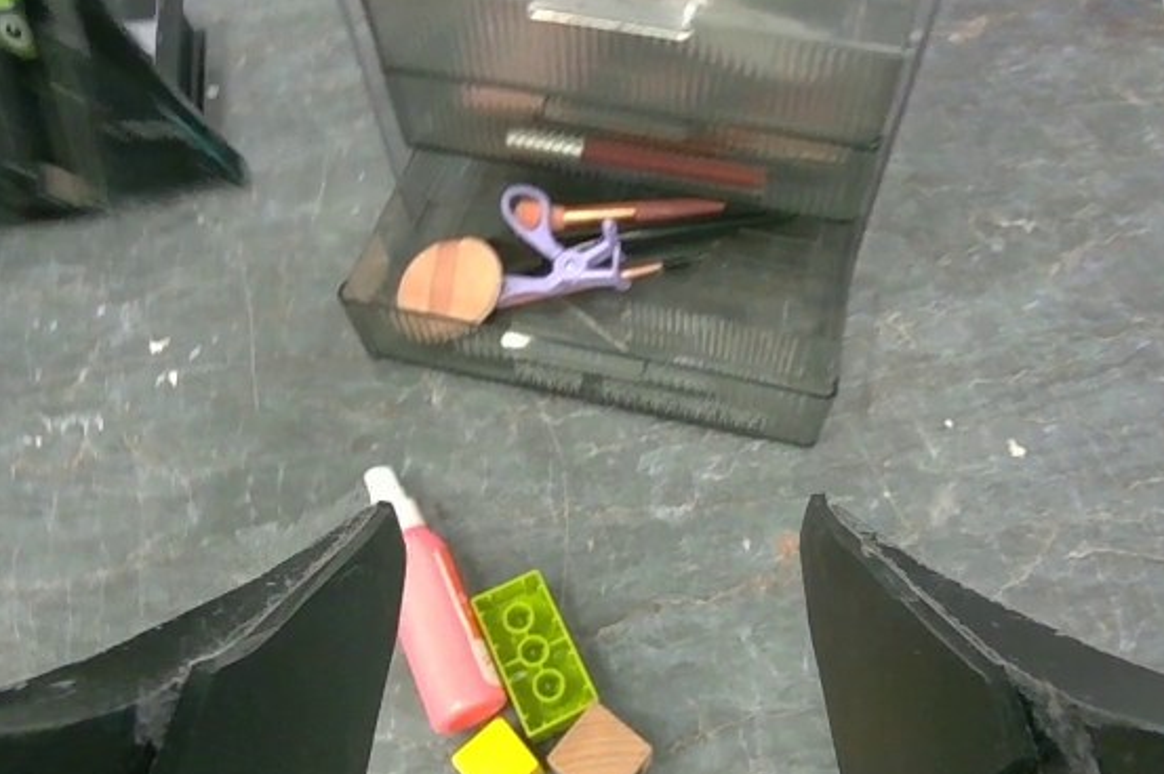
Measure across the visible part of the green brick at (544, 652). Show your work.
Physical size ≈ 3.2 cm
Endpoints: (500, 671), (571, 641)
Size in pixels = √((571 − 500)² + (671 − 641)²) = 77 px
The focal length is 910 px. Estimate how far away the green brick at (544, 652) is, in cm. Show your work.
Depth = focal length × physical size / size in pixels = 910 × 3.2 / 77 = 37.8 cm
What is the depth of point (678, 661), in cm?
39.8
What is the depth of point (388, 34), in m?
0.42
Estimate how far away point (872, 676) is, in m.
0.11
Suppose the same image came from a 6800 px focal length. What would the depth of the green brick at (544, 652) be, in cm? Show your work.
Depth = focal length × physical size / size in pixels = 6800 × 3.2 / 77 = 282.6 cm
